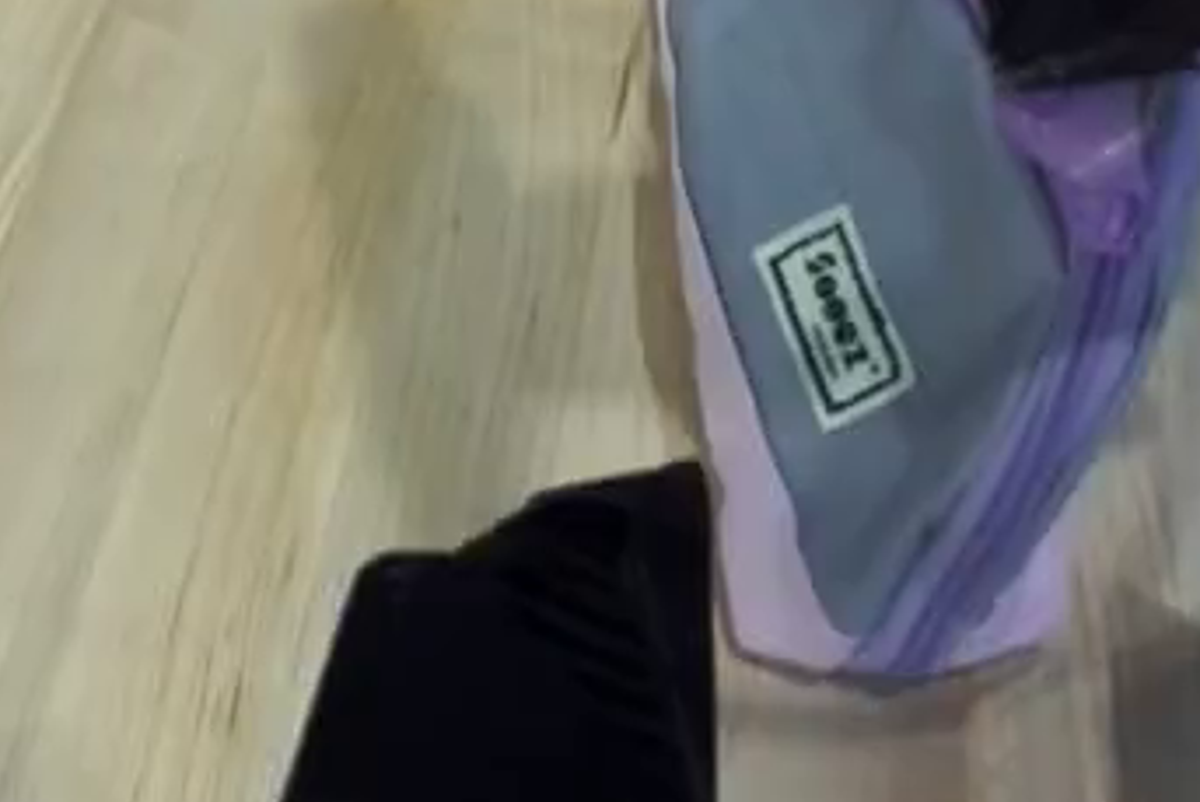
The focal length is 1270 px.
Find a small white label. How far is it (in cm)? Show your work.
Location: (848, 351)
Opposite edges: (798, 226), (872, 412)
Size in pixels = √((872 − 798)² + (412 − 226)²) = 200 px
True size ≈ 4.0 cm
Distance = focal length × true size / size in pixels = 1270 × 4.0 / 200 = 25.4 cm
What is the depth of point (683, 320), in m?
0.296
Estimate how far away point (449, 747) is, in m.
0.141
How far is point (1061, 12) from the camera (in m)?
0.153
